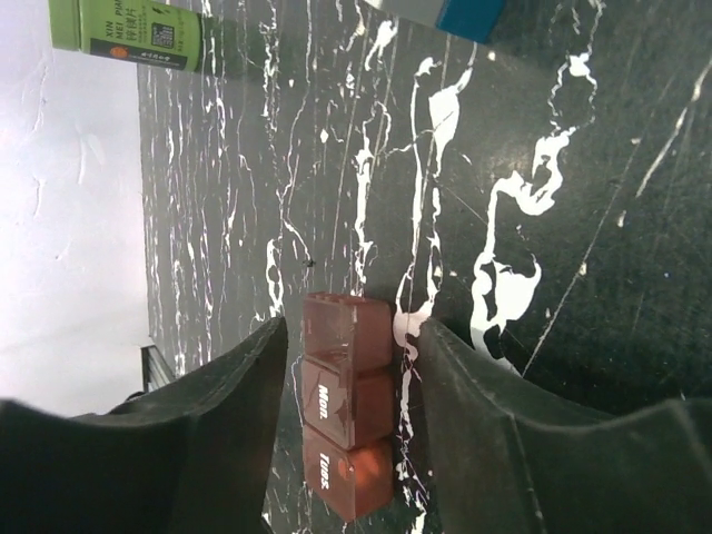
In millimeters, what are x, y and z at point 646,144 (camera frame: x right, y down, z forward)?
(62, -27, 93)

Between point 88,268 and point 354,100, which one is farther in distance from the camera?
point 88,268

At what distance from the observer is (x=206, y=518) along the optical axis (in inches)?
2.83

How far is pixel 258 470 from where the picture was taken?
103 mm

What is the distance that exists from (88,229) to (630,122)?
0.799 m

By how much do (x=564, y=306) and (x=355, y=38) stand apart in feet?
0.452

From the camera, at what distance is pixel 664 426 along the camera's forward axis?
3.4 cm

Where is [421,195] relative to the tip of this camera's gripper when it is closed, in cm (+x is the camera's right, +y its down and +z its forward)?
(2.4, -4.6, 0.4)

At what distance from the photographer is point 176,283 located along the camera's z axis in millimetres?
526

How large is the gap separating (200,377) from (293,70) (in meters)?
0.189

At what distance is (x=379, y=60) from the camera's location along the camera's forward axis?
0.551 ft

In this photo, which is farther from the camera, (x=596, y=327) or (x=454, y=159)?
(x=454, y=159)

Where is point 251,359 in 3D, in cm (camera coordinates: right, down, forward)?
(-2.5, 2.1, 10.4)

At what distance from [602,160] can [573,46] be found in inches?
1.16

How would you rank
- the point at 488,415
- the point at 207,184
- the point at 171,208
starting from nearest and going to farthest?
the point at 488,415
the point at 207,184
the point at 171,208

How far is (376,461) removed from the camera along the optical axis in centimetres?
17.0

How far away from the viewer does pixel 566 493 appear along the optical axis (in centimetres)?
5.0

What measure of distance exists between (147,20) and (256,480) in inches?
15.01

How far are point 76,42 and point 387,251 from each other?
1.075 ft

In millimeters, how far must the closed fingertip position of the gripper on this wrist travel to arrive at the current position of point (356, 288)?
45

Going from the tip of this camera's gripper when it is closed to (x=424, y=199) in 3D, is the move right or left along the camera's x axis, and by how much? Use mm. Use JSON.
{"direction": "right", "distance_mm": 25}

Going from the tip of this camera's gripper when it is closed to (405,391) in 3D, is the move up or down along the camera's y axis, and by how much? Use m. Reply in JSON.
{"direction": "down", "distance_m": 0.026}

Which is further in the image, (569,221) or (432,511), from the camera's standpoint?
(432,511)

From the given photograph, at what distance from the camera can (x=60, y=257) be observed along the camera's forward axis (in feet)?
2.293

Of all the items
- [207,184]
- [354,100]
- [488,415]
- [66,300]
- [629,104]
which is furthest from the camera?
[66,300]

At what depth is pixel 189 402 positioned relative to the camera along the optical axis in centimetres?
7.8

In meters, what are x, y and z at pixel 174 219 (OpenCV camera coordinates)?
(-0.216, -0.061, 0.514)
